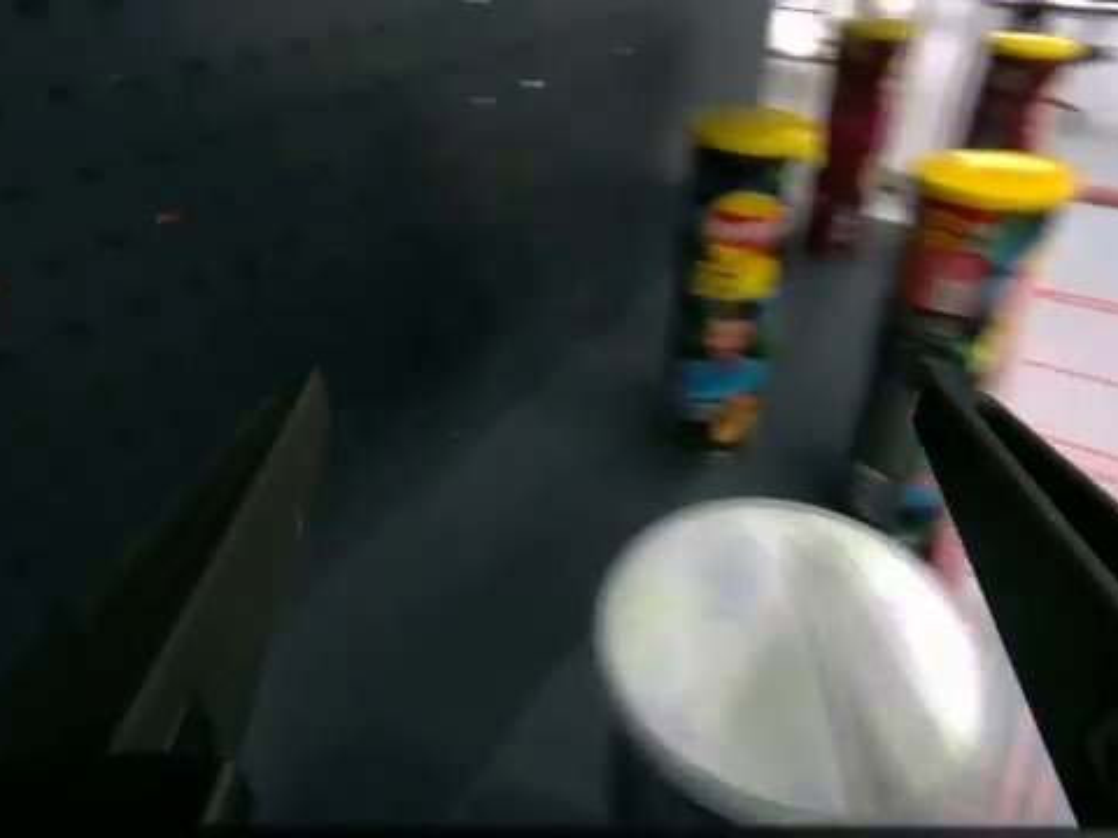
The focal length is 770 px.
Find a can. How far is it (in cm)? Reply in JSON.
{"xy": [753, 140], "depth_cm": 39.7}
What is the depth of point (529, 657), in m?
0.394
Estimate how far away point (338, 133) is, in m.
0.364
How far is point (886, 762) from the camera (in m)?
0.129
